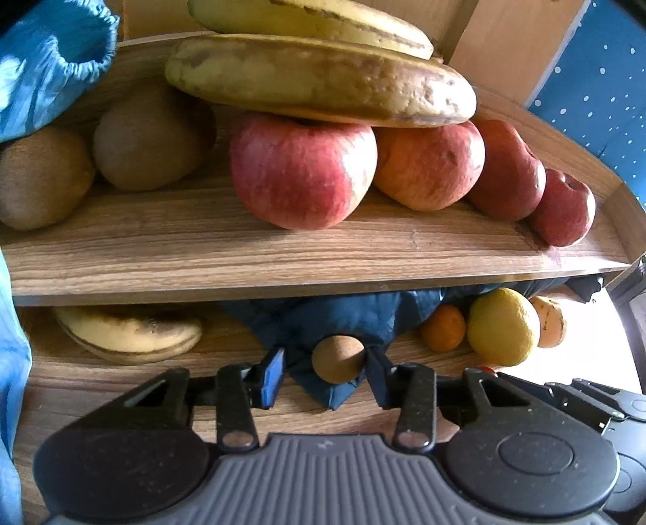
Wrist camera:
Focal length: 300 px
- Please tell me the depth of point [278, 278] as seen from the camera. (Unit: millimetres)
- 126 millimetres
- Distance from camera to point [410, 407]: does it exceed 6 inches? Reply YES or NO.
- NO
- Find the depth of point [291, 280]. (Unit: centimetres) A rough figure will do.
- 13 centimetres
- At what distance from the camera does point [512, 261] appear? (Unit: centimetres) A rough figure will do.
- 17 centimetres
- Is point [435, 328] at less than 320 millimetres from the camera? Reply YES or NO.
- YES
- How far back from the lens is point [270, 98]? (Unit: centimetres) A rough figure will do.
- 8 centimetres
